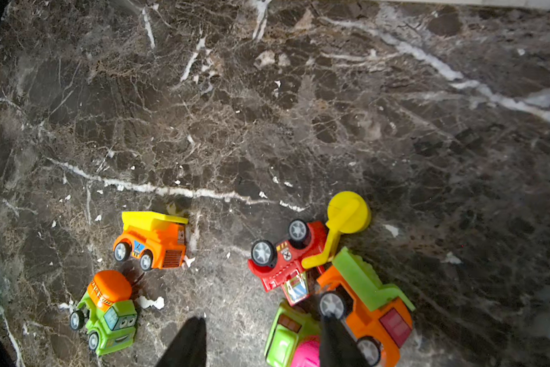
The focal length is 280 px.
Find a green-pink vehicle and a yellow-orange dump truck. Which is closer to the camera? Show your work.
Green-pink vehicle: pixel (288, 343), depth ≈ 13.9 cm
Yellow-orange dump truck: pixel (153, 241), depth ≈ 19.4 cm
Comparison: 13.9 < 19.4
Answer: green-pink vehicle
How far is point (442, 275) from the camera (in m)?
0.141
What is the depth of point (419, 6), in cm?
16.8
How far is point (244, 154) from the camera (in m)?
0.205
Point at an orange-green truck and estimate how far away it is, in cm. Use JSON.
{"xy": [369, 300], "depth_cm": 13.1}
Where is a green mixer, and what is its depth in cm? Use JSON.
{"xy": [109, 315], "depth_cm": 20.4}
